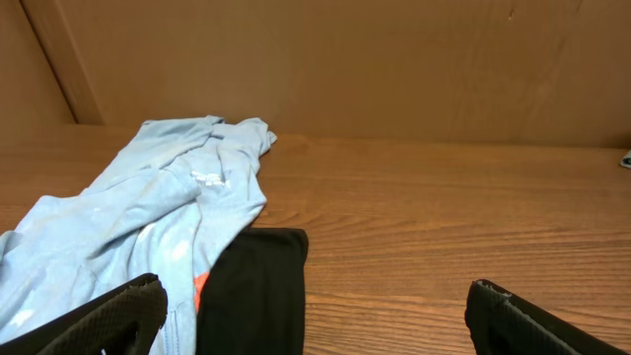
> Tell me the along-axis distance from the gripper's tips to the blue shirt at pixel (x=148, y=213). In millimeters, please.
Roughly 196 millimetres
> Give me the depth of the black cloth at pixel (x=254, y=290). In millimeters, please.
Roughly 278 millimetres
> What's the horizontal offset of the black cloth at pixel (x=254, y=290) from the tool tip in this view, in millimeters?
53 millimetres left
